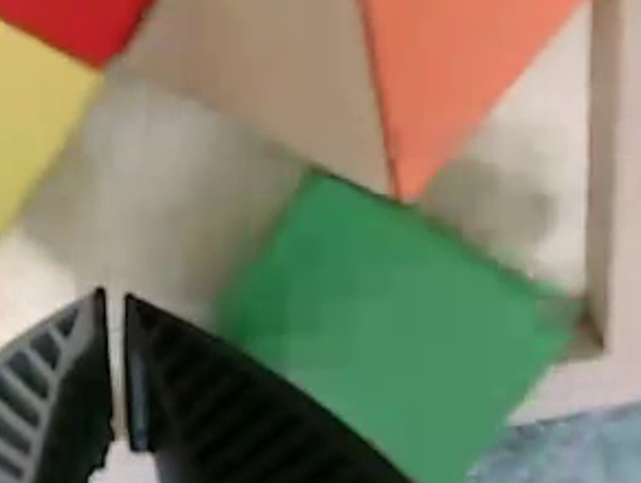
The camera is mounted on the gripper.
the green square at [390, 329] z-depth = 11 cm
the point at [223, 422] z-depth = 10 cm
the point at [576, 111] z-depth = 11 cm
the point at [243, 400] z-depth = 10 cm
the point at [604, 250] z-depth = 11 cm
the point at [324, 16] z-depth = 9 cm
